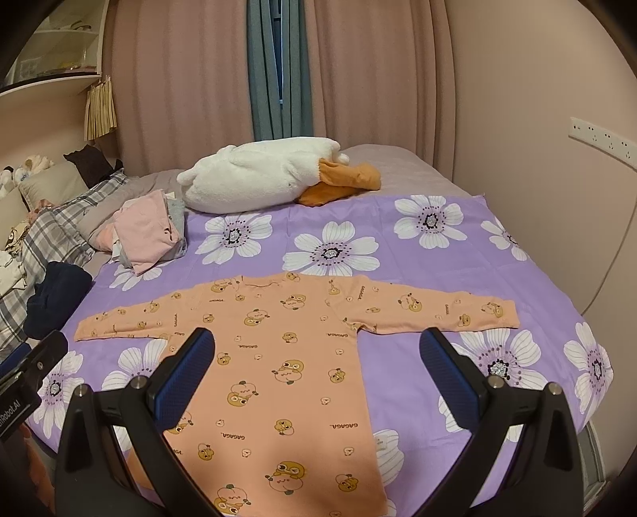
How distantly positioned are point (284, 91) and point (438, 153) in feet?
3.194

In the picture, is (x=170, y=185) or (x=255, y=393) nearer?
(x=255, y=393)

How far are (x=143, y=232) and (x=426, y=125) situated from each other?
1.479m

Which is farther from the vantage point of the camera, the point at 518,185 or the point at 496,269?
the point at 518,185

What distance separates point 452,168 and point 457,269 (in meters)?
1.138

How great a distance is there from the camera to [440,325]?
0.362m

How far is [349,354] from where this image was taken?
341 millimetres

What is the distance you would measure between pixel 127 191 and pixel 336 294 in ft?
3.790

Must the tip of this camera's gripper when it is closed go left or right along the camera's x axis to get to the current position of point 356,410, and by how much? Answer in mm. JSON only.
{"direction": "right", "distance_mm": 46}

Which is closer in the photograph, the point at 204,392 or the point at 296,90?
the point at 204,392

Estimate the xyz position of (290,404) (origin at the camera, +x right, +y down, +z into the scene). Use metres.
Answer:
(-0.038, 0.192, 0.280)

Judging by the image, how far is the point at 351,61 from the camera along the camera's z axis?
0.991 m

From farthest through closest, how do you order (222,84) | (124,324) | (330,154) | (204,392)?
(222,84), (330,154), (124,324), (204,392)

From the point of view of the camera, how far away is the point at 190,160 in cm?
129.9

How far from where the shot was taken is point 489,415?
1.95 inches

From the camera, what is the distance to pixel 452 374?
75 millimetres

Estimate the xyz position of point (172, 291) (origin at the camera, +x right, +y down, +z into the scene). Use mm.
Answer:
(-349, 75, 504)

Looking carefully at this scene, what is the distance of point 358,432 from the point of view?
239 mm

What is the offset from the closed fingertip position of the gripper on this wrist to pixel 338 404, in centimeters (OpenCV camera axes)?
(2.4, 15.1, 14.6)

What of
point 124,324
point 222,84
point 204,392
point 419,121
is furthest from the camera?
point 419,121

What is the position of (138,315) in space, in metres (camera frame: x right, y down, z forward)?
(-0.406, 0.127, 0.428)

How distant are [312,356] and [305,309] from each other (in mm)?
105

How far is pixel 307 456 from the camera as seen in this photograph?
21.8 cm

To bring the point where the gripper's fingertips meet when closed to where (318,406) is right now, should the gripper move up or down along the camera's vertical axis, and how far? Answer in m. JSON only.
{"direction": "down", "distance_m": 0.154}

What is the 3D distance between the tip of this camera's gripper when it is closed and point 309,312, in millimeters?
301

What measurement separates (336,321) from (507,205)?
3.355 feet

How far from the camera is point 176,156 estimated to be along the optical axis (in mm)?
1267
